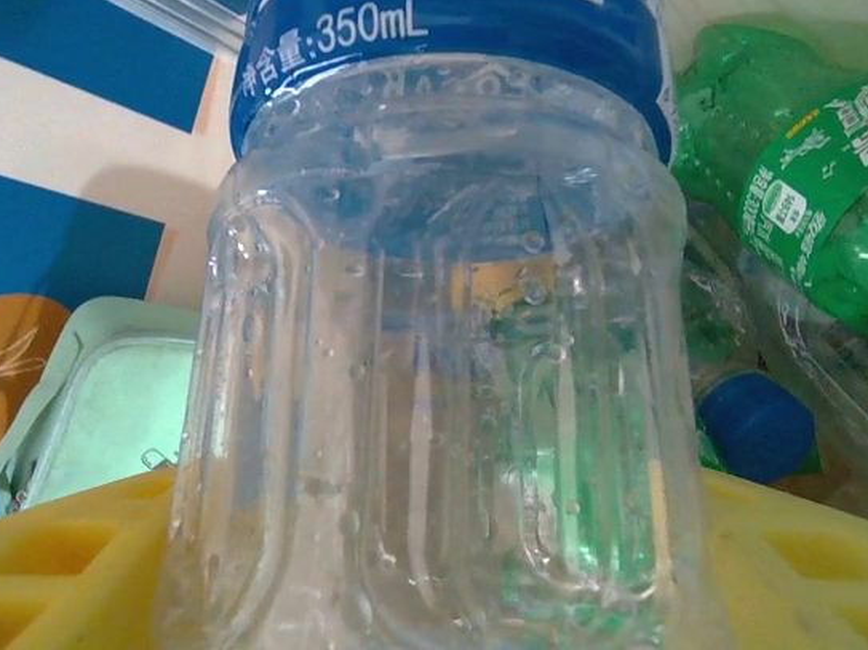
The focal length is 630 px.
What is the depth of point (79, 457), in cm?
54.0
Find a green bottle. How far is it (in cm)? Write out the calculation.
Position in the image: (820, 155)
Endpoints: (786, 276), (867, 73)
Apparent size = sqrt((867 - 786)^2 + (276 - 73)^2) = 219 px
Actual size ≈ 6.1 cm
Depth = focal length * actual size / apparent size = 630 * 6.1 / 219 = 17.5 cm
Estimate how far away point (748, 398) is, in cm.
18.8
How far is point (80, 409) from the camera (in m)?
0.525
